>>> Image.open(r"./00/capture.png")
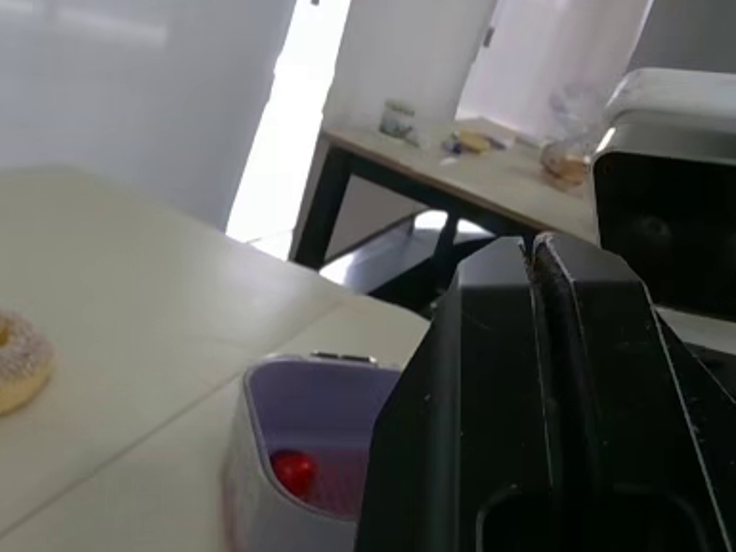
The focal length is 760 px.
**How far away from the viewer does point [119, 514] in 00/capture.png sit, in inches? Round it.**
17 in

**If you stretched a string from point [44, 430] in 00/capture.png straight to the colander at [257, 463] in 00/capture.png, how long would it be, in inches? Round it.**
6 in

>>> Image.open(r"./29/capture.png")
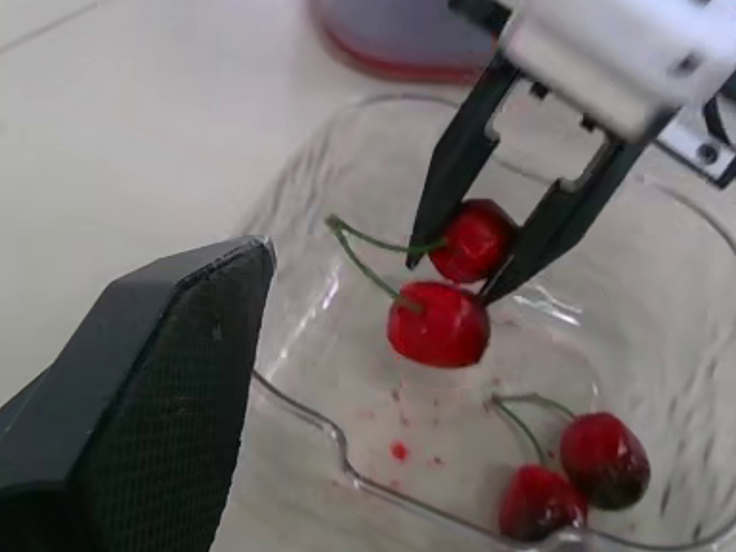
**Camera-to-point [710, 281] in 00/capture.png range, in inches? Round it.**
6 in

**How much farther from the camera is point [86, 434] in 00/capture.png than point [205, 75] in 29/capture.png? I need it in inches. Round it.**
4 in

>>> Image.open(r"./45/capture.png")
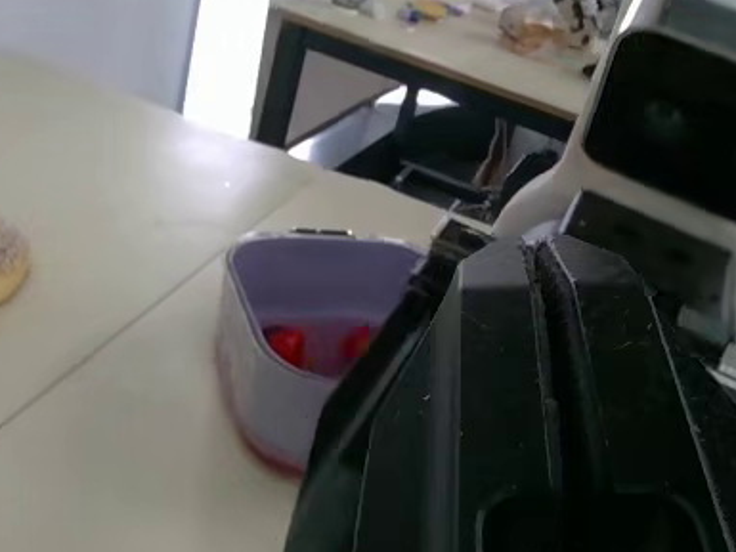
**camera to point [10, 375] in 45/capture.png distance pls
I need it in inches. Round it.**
17 in

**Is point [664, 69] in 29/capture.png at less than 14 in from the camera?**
yes

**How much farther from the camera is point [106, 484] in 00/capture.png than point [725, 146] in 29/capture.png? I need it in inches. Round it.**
11 in

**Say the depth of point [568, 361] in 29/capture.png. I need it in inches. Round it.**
12 in

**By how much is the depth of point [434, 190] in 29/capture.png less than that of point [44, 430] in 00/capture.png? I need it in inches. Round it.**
9 in

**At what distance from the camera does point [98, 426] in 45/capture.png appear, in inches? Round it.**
16 in

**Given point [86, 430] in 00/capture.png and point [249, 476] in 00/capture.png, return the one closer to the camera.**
point [249, 476] in 00/capture.png

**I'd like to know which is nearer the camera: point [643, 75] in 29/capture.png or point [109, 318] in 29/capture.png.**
point [109, 318] in 29/capture.png

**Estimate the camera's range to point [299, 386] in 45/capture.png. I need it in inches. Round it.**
15 in

